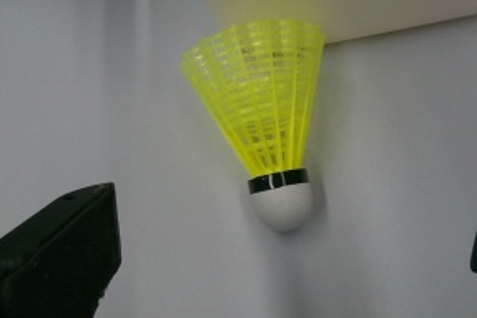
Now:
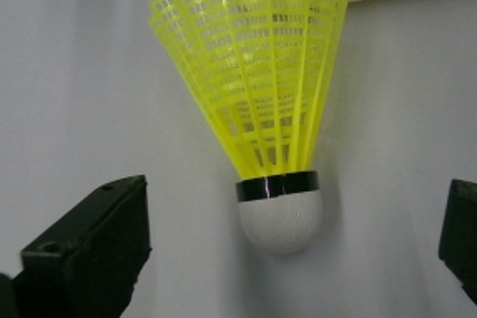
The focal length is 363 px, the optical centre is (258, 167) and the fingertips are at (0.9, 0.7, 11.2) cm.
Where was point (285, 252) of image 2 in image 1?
[285, 229]
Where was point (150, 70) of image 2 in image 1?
[169, 98]
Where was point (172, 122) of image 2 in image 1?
[190, 137]
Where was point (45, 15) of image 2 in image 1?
[79, 55]
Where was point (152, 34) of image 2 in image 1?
[181, 75]
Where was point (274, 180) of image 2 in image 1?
[276, 176]
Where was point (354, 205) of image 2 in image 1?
[335, 193]
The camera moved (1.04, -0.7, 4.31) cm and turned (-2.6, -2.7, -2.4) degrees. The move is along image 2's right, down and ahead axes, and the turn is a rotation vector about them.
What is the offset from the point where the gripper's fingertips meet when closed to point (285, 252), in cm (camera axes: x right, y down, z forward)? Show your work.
Same point in image 1: (285, 229)
Lens distortion: small
Without the rotation = (285, 229) rotated by (2.6, 2.7, 2.4) degrees = (300, 214)
Parallax in y = 214 - 252 = -38 px
Pixels from centre = 214 - 167 = 47 px
Depth = (focal length * move down - pixels from centre * move ahead) / parallax = (363 * (-0.7) - 47 * 4.31) / (-38) = (-254.1 - 202.57) / (-38) = -456.67 / (-38) = 12.0 cm
Right of the camera = (x - centre x) * depth / focal length = (285 - 258) * 12.0 / 363 = 0.9 cm
Down from the camera = (y - centre y) * depth / focal length = (252 - 167) * 12.0 / 363 = 2.8 cm
Offset = (right, down, depth) - fingertips = (0.9, 2.8, 12.0) - (0.9, 0.7, 11.2) = (0.0, 2.1, 0.8) cm
Between the fingers? no
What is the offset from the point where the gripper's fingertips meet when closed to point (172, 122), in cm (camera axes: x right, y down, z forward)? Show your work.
Same point in image 1: (190, 137)
Lens distortion: small
Without the rotation = (190, 137) rotated by (2.6, 2.7, 2.4) degrees = (209, 118)
Parallax in x = 209 - 172 = 37 px
Pixels from centre = 209 - 258 = -49 px
Depth = (focal length * move right - pixels from centre * move ahead) / parallax = (363 * 1.04 - (-49) * 4.31) / 37 = (377.52 - (-211.19)) / 37 = 588.71 / 37 = 15.9 cm
Right of the camera = (x - centre x) * depth / focal length = (172 - 258) * 15.9 / 363 = -3.8 cm
Down from the camera = (y - centre y) * depth / focal length = (122 - 167) * 15.9 / 363 = -2.0 cm
Offset = (right, down, depth) - fingertips = (-3.8, -2.0, 15.9) - (0.9, 0.7, 11.2) = (-4.7, -2.7, 4.7) cm
Between the fingers? no
